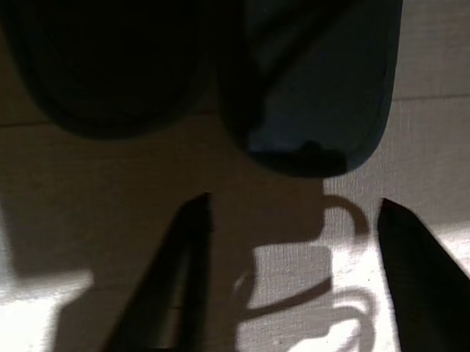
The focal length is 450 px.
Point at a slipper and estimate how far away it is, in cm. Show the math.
Position in the image: (308, 25)
Endpoints: (217, 74), (393, 74)
Span in pixels = 393 − 217 = 176 px
Real span ≈ 8.1 cm
Distance from the camera = focal length × real span / span in pixels = 450 × 8.1 / 176 = 20.7 cm
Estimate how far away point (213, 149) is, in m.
0.215
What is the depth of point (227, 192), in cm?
22.2
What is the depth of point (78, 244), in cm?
20.8
